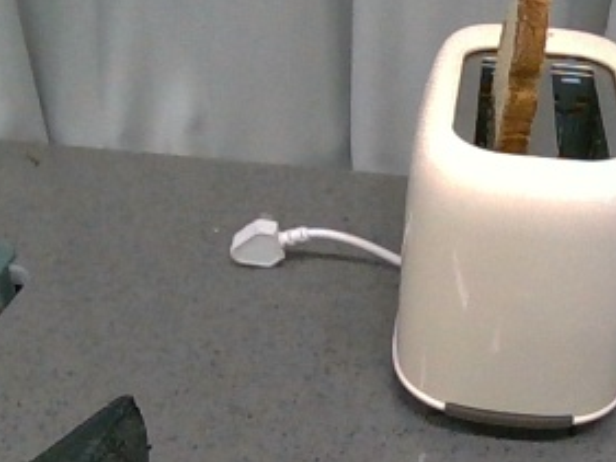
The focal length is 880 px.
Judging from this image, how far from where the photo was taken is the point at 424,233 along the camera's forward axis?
440mm

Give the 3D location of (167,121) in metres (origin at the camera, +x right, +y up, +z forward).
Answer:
(-0.119, 0.095, 0.789)

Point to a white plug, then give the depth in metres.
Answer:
[261,244], 0.629 metres

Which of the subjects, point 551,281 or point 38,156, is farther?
point 38,156

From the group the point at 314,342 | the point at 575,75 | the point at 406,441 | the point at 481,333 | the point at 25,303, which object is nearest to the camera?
the point at 481,333

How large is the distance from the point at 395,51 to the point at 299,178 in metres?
0.134

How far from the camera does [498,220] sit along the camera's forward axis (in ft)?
1.355

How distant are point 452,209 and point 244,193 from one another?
1.078 ft

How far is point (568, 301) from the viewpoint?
1.394 ft

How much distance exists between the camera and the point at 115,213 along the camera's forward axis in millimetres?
703

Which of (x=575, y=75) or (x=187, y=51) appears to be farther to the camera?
(x=187, y=51)

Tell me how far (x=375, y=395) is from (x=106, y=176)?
350mm

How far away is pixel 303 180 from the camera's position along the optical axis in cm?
74.3

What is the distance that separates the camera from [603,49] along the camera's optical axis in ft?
1.746

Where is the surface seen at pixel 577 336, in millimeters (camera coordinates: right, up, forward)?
(138, -54, 434)

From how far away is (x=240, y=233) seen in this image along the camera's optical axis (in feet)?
2.093

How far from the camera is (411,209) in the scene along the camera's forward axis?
1.485ft

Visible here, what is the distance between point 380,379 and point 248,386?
7.8 centimetres
